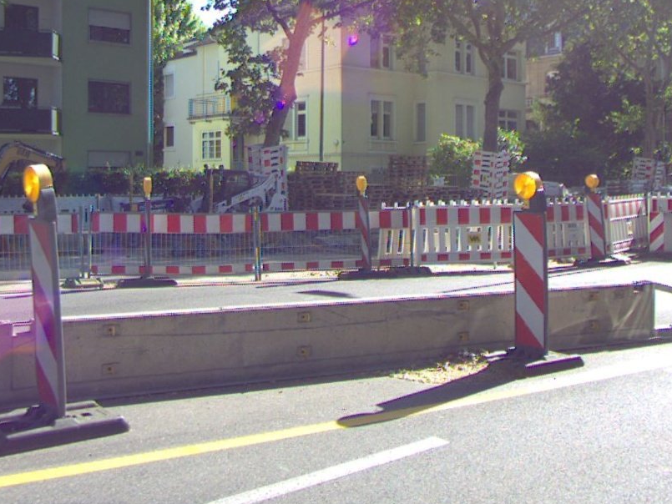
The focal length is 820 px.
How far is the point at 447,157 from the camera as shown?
40.8 meters

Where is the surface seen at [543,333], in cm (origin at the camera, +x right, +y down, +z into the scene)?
(176, 66, 764)

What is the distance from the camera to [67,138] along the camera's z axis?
101ft

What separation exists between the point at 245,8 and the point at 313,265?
1643cm

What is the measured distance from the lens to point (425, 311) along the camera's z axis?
6.96 m

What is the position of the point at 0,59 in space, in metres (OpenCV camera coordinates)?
(-12.90, -7.08, 29.69)

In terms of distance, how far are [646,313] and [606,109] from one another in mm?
36985

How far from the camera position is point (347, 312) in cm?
643

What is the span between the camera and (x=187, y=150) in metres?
55.0

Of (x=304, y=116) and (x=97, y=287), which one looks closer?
(x=97, y=287)

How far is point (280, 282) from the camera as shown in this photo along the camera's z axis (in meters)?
10.7

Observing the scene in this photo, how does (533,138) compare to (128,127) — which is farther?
(533,138)

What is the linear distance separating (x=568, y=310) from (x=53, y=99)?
2706cm

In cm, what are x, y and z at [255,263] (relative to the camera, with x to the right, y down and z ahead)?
(-138, 19, 1401)

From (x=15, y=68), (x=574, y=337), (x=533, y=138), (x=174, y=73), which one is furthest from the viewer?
(x=174, y=73)

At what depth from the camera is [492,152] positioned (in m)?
34.6

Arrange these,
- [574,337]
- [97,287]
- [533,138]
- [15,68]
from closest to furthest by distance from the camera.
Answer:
[574,337] < [97,287] < [15,68] < [533,138]

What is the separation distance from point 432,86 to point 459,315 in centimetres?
3893

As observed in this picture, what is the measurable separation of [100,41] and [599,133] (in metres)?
29.4

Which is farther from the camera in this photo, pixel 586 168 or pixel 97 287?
pixel 586 168

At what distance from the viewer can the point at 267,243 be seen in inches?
748

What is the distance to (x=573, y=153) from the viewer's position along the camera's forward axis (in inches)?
1819

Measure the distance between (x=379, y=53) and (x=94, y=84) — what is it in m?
16.4
